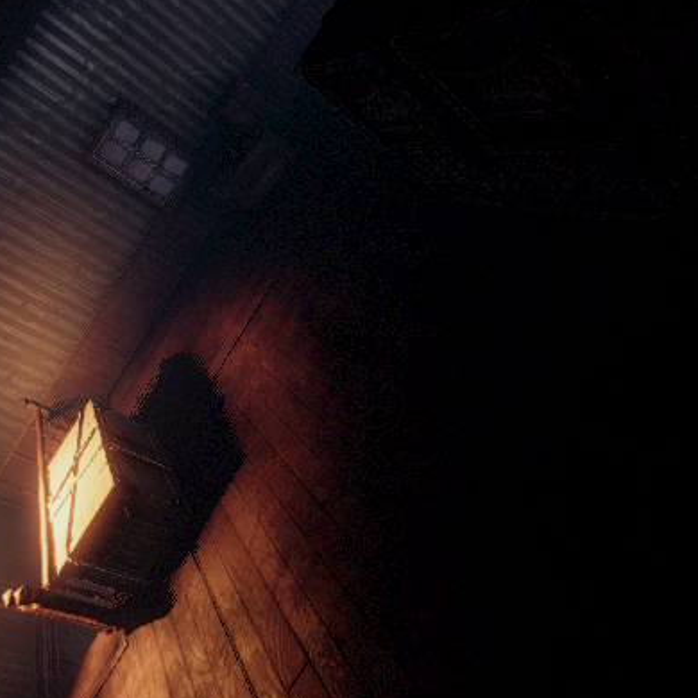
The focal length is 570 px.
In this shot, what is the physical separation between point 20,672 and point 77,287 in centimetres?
506

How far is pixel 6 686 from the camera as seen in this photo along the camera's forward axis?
6.04 meters

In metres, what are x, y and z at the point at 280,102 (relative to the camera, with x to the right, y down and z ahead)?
(-1.16, -4.11, 9.13)

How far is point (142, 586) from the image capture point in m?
5.63

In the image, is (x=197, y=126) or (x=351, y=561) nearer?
(x=351, y=561)

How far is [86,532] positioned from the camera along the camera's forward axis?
16.9 feet

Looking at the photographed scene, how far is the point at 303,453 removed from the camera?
489 centimetres

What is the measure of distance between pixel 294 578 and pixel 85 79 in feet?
24.0

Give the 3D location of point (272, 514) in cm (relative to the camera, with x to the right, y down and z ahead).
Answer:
(-66, 135, 482)

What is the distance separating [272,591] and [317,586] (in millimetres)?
491

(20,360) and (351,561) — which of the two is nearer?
(351,561)

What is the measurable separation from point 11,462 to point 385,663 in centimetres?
762

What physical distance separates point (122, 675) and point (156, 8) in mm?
8450

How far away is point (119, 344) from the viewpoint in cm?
900

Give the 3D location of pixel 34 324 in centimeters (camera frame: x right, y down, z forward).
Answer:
(-487, -36, 826)

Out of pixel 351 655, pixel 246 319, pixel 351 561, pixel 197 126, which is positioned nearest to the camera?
pixel 351 655

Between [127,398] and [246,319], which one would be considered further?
[127,398]

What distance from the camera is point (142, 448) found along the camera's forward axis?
6453 mm

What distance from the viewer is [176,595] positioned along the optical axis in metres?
5.27

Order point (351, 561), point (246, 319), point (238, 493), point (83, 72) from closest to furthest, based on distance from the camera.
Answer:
point (351, 561)
point (238, 493)
point (246, 319)
point (83, 72)

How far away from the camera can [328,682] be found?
3747mm

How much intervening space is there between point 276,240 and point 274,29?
4.12m

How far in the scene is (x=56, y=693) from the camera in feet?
20.9
